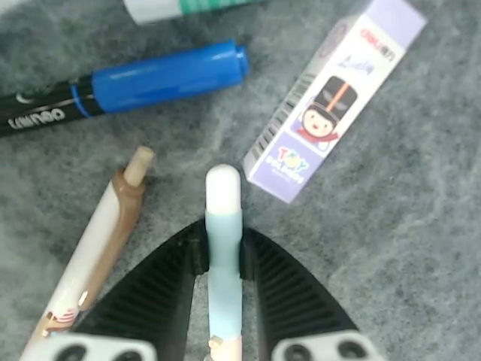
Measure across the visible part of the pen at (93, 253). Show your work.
Actual size: about 1.2 cm
Endpoints: (78, 246), (113, 264)
Size in the image = sqrt((113 - 78)^2 + (264 - 246)^2) = 39 px
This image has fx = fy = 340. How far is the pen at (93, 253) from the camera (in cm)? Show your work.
Depth = focal length * actual size / size in the image = 340 * 1.2 / 39 = 10.5 cm
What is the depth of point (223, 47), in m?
0.091
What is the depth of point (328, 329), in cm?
8.1
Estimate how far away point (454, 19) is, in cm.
10.0
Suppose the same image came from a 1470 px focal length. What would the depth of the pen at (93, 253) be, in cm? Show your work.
Depth = focal length * actual size / size in the image = 1470 * 1.2 / 39 = 45.2 cm
